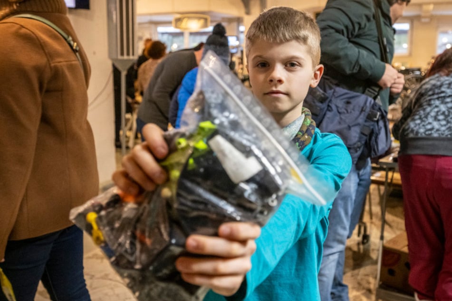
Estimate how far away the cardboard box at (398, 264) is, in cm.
241.8
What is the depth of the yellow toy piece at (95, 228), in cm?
49.4
